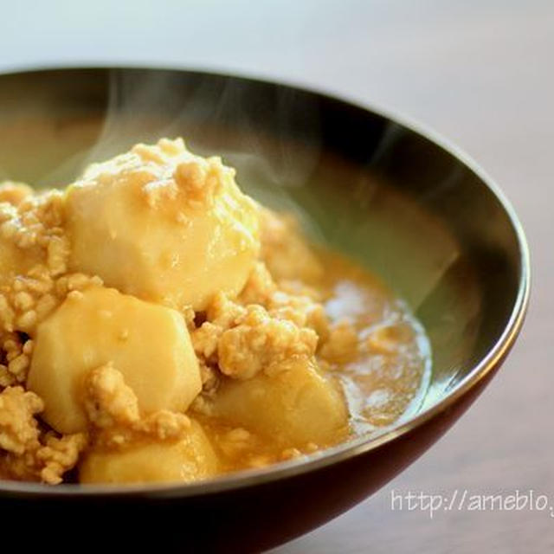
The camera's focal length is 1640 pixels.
### I'm trying to figure out how much farther back point x=547, y=396 is than the simmered taro potato near x=164, y=225. Any idea?
[a] 175 millimetres
[b] 101 millimetres
[c] 302 millimetres
[d] 58 millimetres
d

### How far off is point x=9, y=266 from whoever took this picture?
[a] 374 millimetres
[b] 603 millimetres
[c] 232 millimetres
a

### Checking: how far is point x=24, y=324 from my camera right now?
[a] 137 millimetres
[b] 223 millimetres
[c] 84 millimetres
[d] 364 millimetres
d

### Does point x=201, y=436 sit beyond the 670 millimetres mark from the camera?
[a] Yes
[b] No
b

### How much distance lies between the simmered taro potato near x=164, y=225 and point x=9, y=266, point to point?
[a] 62 millimetres
[b] 37 millimetres
b

